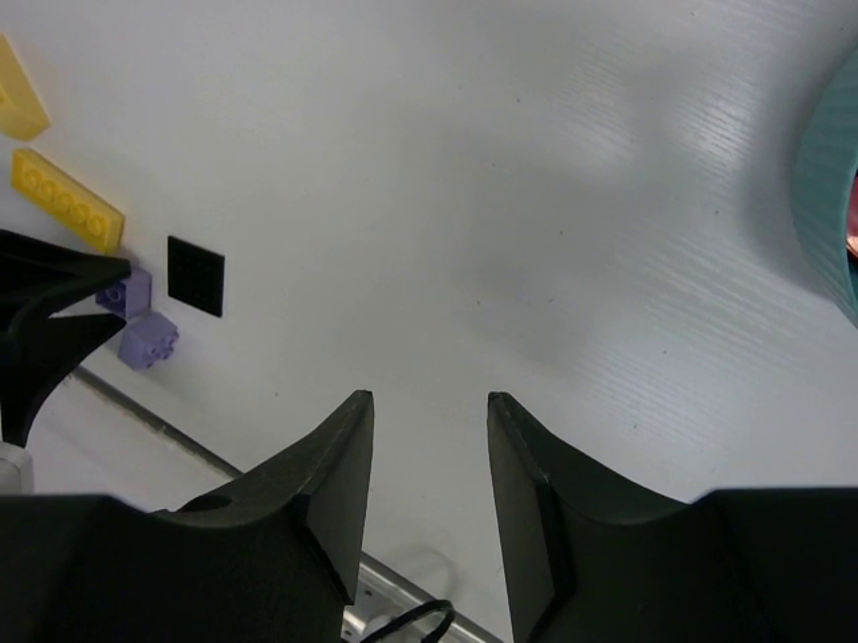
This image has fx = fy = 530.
Question: Suppose the photo fades out column by column, beginning on the right. Is the teal bowl at pixel (826, 166) gone before the middle of the picture?
Answer: Yes

Question: Would turning the camera to the left make the yellow brick at pixel (82, 210) drift toward the edge of the frame?
Answer: No

